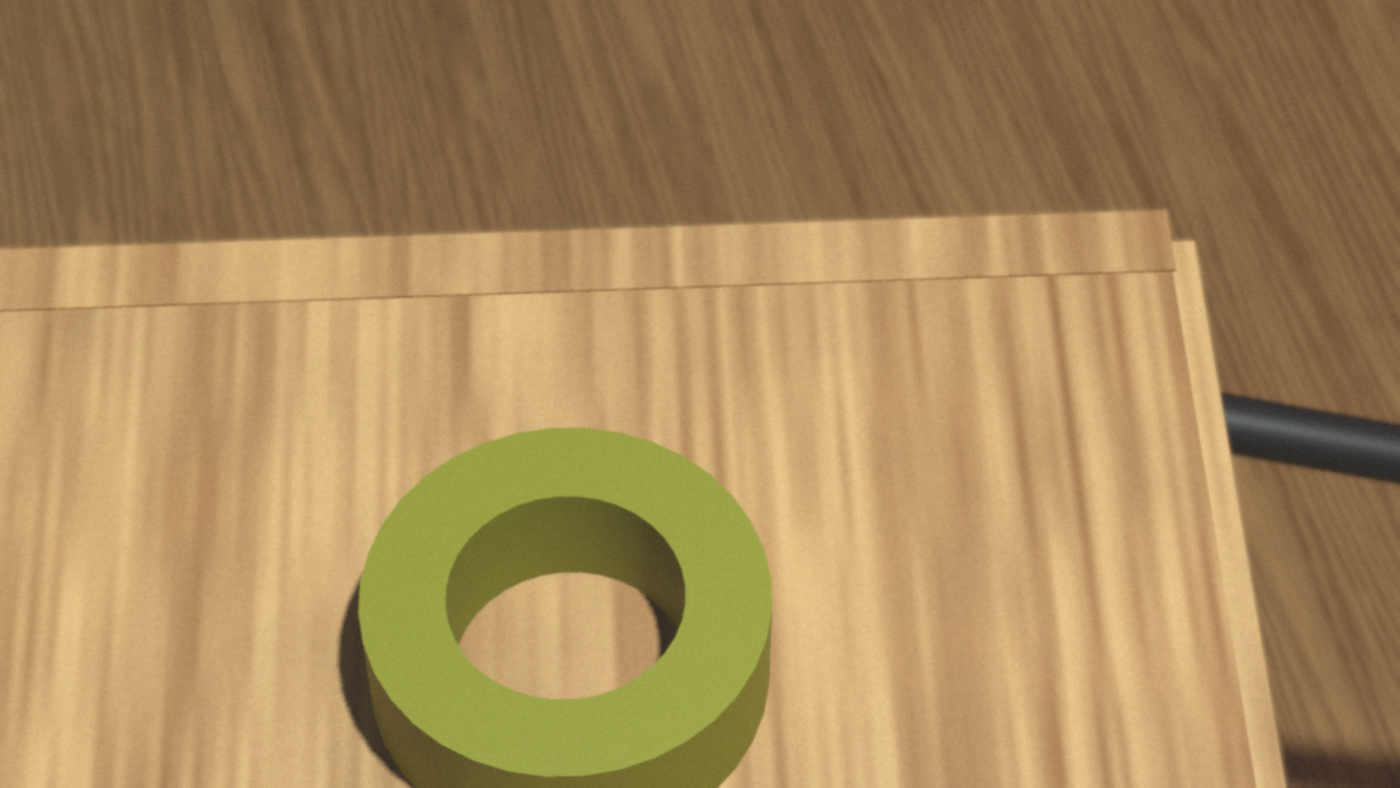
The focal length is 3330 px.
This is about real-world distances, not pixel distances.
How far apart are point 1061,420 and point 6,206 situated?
1.916 ft

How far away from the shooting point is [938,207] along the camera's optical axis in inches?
39.43

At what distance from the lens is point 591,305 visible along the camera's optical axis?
0.49 m

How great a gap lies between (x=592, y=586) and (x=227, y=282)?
0.253 ft

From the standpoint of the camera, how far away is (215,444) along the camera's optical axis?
1.575ft

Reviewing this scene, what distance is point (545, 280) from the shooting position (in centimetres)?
49.7

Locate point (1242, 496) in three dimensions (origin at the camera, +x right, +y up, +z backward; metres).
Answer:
(0.153, -0.029, -0.940)

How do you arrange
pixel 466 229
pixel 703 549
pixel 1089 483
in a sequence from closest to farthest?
pixel 703 549, pixel 1089 483, pixel 466 229

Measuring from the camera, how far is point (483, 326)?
1.616 feet

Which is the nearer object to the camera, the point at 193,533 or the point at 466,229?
the point at 193,533

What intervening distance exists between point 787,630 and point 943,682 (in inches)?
0.90

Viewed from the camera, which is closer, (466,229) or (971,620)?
(971,620)

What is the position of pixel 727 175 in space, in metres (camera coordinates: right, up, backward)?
(0.008, 0.066, -1.009)

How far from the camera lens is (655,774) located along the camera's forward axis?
431 millimetres

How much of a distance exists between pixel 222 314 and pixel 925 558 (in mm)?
111

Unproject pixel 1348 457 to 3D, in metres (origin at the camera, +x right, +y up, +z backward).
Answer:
(0.126, -0.012, -0.645)

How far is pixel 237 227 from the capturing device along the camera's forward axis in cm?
99.7

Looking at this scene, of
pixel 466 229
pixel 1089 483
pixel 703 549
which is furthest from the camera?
pixel 466 229

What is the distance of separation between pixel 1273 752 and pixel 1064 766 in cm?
2.8

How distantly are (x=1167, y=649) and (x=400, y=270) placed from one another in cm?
12.8

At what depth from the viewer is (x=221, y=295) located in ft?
1.62

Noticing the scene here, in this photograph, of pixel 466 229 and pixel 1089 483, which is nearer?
pixel 1089 483

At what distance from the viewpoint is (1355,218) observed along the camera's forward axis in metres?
1.00
